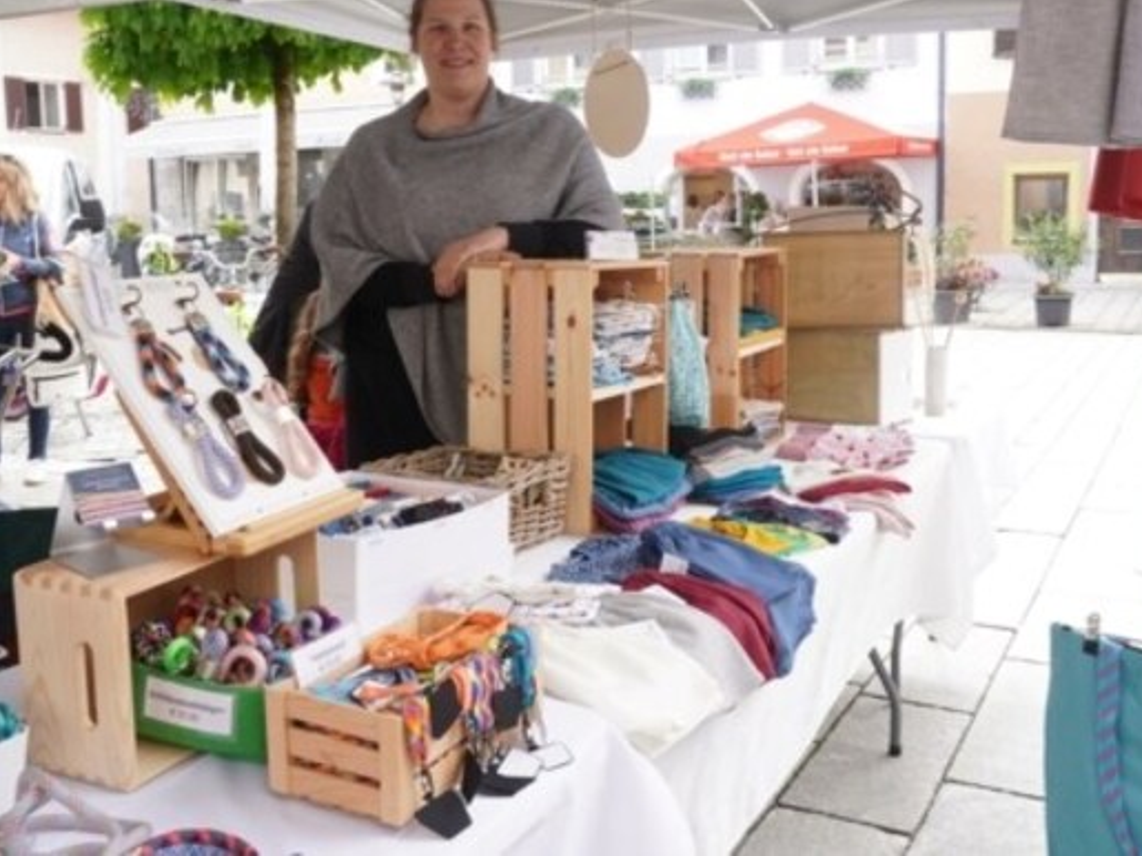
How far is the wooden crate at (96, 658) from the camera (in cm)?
110.3
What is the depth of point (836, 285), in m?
2.961
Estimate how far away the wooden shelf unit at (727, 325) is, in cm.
253.7
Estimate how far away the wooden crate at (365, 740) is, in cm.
103.6
